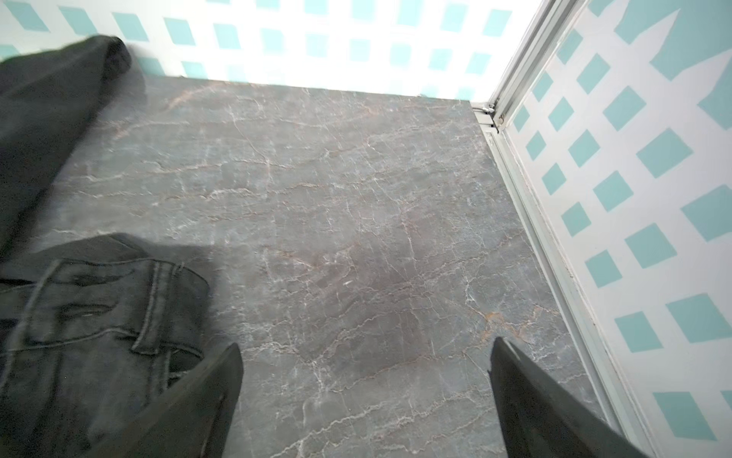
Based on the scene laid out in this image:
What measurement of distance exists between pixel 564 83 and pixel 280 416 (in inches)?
17.21

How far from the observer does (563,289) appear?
0.903ft

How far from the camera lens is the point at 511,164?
37.1 cm

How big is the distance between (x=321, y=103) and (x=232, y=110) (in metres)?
0.12

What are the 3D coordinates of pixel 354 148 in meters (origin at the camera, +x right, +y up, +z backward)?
(-0.008, 0.091, -0.331)

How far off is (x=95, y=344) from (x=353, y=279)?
173 millimetres

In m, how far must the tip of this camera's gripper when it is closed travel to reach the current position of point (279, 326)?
0.13

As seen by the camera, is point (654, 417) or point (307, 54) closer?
point (654, 417)

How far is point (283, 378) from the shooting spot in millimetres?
189

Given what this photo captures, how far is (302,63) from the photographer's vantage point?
0.39 m

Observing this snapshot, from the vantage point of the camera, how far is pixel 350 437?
0.576 feet

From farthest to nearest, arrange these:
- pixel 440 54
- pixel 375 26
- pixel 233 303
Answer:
pixel 440 54 → pixel 375 26 → pixel 233 303

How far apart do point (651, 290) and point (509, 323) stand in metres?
0.13

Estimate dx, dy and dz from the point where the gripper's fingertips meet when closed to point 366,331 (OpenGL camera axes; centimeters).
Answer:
(0.4, -3.2, -11.8)

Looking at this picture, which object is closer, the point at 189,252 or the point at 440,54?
the point at 189,252

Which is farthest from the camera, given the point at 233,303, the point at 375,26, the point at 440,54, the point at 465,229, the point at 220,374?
the point at 440,54

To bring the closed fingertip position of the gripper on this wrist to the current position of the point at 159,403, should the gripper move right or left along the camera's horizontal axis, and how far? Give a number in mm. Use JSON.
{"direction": "left", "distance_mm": 48}

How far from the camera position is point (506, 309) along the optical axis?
239 millimetres

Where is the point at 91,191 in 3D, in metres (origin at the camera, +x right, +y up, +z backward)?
(-0.267, 0.030, -0.253)

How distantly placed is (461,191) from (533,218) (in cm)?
9.8

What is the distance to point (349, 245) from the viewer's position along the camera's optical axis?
10.04 inches

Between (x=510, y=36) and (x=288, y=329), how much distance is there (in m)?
0.46

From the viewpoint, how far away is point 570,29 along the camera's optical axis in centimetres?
30.5

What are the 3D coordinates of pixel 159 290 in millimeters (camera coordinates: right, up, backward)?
(-135, -41, -172)

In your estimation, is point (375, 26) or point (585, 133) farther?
point (375, 26)

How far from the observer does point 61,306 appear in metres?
0.15

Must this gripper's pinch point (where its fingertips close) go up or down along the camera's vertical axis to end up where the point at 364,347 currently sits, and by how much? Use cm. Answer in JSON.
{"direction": "down", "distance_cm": 4.2}
